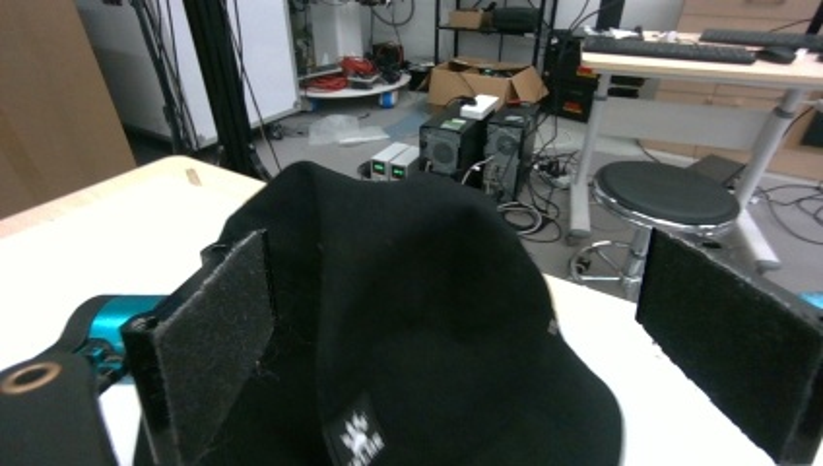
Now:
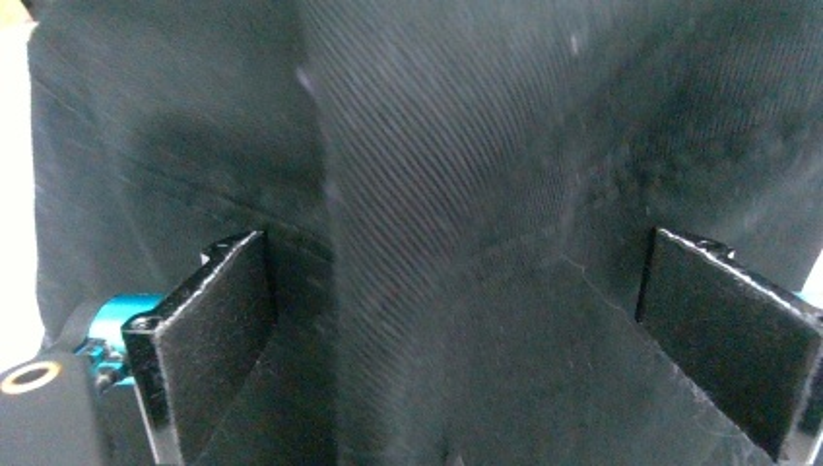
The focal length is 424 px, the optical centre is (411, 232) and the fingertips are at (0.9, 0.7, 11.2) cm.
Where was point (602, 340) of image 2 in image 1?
[454, 372]
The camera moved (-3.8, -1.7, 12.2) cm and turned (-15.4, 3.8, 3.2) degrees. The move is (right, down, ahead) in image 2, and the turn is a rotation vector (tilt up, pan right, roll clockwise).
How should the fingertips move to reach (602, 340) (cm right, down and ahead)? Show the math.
Match in image 1: (454, 372)
Lens distortion: small
Corrected for the turn = (454, 372) rotated by (15.4, -3.8, -3.2) degrees = (428, 251)
Shift in x = 428 - 602 = -174 px
Pixels from centre = 428 - 411 = 17 px
Depth = (focal length * move right - pixels from centre * move ahead) / shift = (424 * (-3.8) - 17 * 12.2) / (-174) = (-1611.2 - 207.4) / (-174) = -1818.6 / (-174) = 10.5 cm
Right of the camera = (x - centre x) * depth / focal length = (602 - 411) * 10.5 / 424 = 4.7 cm
Down from the camera = (y - centre y) * depth / focal length = (340 - 232) * 10.5 / 424 = 2.7 cm
From the fingertips = (right, down, depth) - fingertips = (4.7, 2.7, 10.5) - (0.9, 0.7, 11.2) = (3.8, 2.0, -0.7) cm
Between the fingers? maybe
